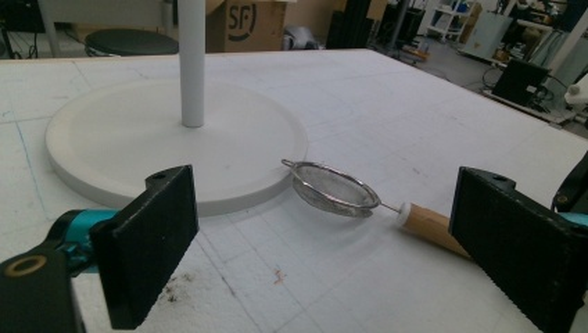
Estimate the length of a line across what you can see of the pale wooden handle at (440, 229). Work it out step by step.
Actual size ~ 1.9 cm
Opposite edges: (435, 242), (446, 218)
Size in the image = sqrt((446 - 435)**2 + (242 - 218)**2) = 26 px
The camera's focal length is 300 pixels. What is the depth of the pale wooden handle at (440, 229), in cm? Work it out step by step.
Distance = focal length * actual size / size in the image = 300 * 1.9 / 26 = 21.9 cm
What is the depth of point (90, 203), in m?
0.188
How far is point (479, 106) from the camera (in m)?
0.524
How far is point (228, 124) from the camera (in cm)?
28.1
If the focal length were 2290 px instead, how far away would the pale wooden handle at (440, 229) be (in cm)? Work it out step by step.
Distance = focal length * actual size / size in the image = 2290 * 1.9 / 26 = 167.3 cm
